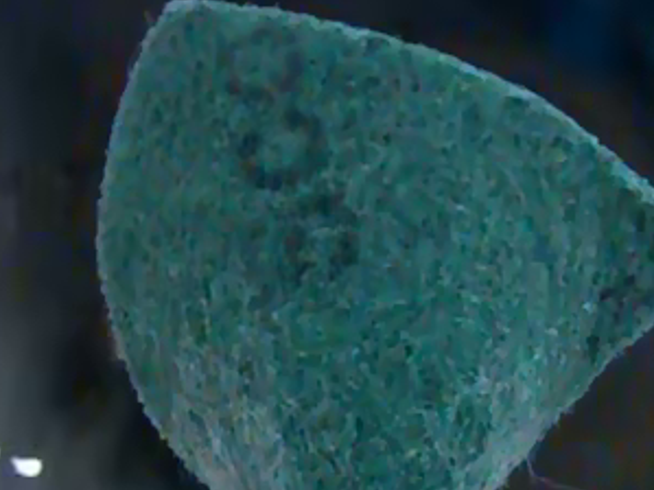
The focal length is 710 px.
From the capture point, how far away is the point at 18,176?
0.387ft

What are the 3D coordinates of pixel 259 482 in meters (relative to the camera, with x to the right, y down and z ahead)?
(-0.007, 0.025, 0.075)

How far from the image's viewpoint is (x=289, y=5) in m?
0.121

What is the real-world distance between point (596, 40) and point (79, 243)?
9.7 cm

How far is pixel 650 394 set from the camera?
13.5 cm

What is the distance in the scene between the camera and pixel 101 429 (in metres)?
0.122

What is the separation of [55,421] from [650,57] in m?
0.124

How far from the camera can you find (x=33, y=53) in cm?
11.7

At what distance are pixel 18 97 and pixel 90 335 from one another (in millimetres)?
40

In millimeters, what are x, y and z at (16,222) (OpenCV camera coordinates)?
(-51, -4, 118)

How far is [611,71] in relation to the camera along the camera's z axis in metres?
0.129

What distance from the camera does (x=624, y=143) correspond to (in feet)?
0.427

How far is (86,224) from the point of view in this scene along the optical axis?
0.119m

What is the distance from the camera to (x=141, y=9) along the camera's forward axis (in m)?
0.118

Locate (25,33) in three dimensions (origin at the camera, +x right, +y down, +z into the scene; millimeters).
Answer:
(-48, -34, 116)
